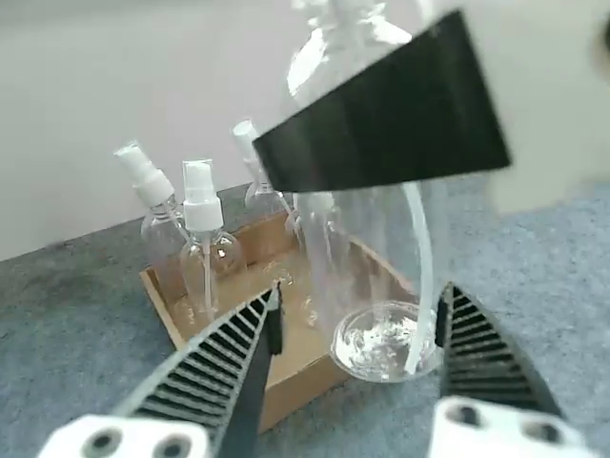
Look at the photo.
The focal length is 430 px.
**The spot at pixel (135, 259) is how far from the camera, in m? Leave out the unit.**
0.429

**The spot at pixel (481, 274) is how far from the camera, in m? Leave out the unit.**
0.363

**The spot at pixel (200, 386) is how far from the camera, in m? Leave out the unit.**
0.091

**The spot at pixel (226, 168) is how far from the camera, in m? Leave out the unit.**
0.520

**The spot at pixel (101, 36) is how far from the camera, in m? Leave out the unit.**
0.393

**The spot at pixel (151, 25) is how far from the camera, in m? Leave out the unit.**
0.408

